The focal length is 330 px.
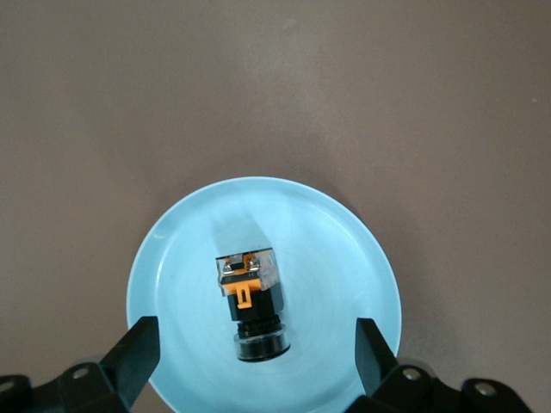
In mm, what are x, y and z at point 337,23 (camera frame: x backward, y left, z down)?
(-223, -40, -126)

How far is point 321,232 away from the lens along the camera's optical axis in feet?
0.74

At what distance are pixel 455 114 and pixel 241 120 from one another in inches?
5.65

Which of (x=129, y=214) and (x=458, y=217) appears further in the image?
(x=129, y=214)

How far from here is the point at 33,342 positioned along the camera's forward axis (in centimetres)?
26.3

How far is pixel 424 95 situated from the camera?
219 mm

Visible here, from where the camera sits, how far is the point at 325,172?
23.0 cm

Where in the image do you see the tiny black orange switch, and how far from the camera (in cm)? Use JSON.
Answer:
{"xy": [250, 303], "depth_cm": 20.1}

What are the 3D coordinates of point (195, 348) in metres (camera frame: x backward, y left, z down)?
(-0.245, 0.061, 0.102)

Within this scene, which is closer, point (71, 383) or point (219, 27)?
point (71, 383)

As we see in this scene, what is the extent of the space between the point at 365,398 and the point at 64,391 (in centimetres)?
8.6

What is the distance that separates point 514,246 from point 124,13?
0.32 meters

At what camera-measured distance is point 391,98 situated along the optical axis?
222 millimetres

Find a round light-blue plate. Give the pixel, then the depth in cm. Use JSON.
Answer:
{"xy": [173, 259], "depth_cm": 24.1}

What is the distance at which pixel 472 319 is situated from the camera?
0.730 feet

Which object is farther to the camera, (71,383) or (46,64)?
(46,64)

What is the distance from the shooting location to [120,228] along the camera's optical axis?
0.820 feet

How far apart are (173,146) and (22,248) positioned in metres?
0.15

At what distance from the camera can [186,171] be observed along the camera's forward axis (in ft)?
0.79
